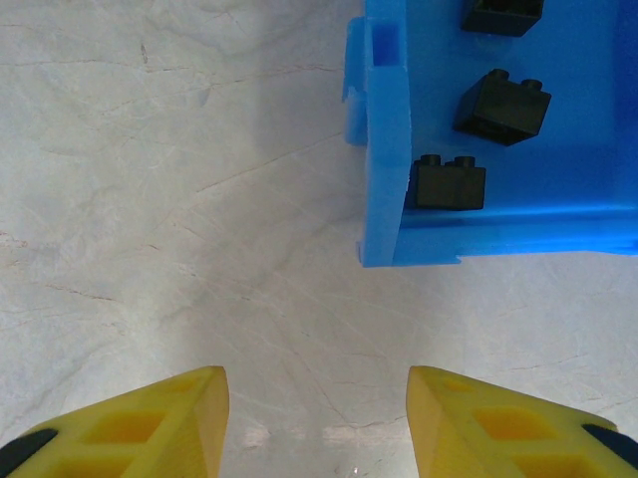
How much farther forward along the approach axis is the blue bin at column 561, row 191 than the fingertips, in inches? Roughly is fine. 5 inches
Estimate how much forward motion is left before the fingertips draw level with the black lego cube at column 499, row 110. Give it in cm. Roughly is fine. 12 centimetres
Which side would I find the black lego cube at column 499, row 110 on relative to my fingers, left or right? Right
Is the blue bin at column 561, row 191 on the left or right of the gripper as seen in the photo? Right
